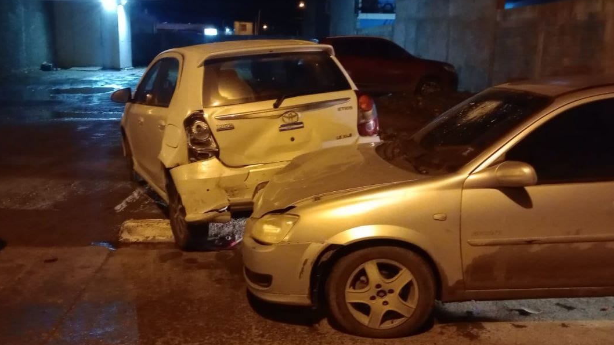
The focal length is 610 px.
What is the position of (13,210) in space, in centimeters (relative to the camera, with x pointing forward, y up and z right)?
(654, -41, -316)

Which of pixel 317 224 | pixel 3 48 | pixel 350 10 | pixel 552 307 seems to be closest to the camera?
pixel 317 224

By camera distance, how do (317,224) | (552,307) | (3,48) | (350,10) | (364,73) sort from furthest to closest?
(350,10), (3,48), (364,73), (552,307), (317,224)

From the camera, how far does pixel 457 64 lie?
17707 mm

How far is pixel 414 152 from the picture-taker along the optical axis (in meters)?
4.44

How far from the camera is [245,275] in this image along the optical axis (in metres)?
4.14

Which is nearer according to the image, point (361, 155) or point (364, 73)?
point (361, 155)

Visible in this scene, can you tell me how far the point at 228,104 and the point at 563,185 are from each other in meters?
2.67

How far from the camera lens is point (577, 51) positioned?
37.7 feet

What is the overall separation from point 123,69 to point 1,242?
2426 cm

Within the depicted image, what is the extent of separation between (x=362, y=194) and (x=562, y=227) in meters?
1.23

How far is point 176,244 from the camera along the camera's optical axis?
5506 mm

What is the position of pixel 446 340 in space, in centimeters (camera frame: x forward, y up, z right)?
(385, -105, 87)

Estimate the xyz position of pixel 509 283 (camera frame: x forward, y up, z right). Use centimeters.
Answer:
(381, -69, 125)

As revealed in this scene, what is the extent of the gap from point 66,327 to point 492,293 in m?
2.76

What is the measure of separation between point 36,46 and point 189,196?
24026mm

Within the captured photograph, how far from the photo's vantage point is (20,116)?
13478 mm

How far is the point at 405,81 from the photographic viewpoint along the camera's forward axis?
604 inches

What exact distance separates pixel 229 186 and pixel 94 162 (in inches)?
178

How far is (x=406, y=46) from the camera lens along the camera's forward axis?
23337 mm

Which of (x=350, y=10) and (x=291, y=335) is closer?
(x=291, y=335)

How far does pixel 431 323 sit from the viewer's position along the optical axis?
404cm

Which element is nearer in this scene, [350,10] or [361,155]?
[361,155]
